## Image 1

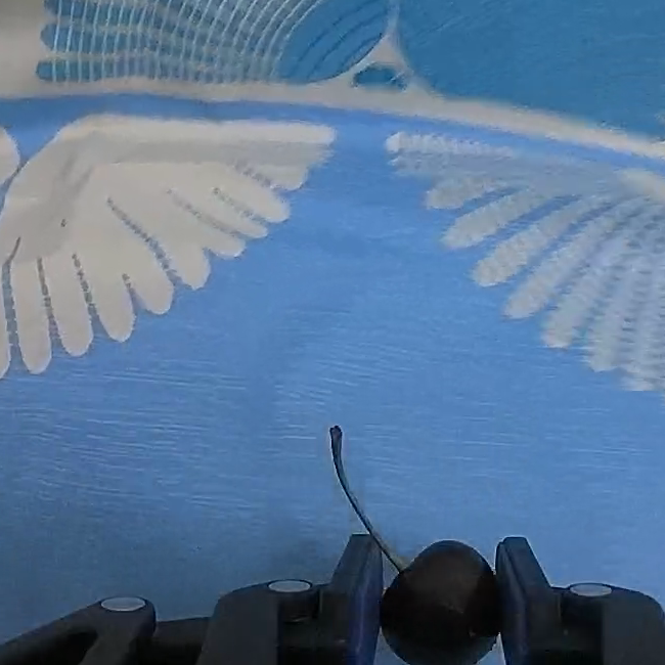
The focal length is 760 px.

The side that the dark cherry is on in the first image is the right.
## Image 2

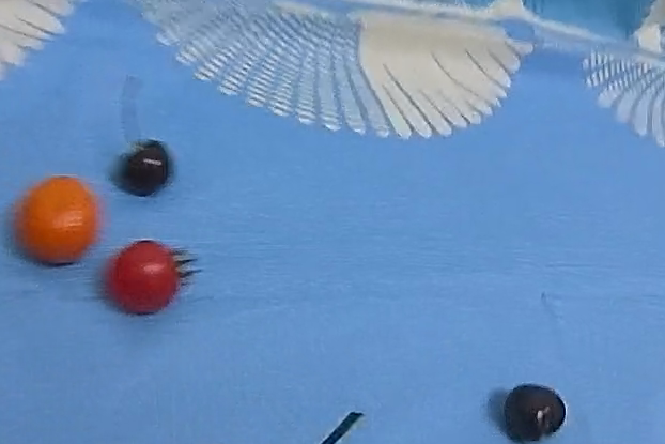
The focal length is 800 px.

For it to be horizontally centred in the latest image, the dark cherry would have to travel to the right.
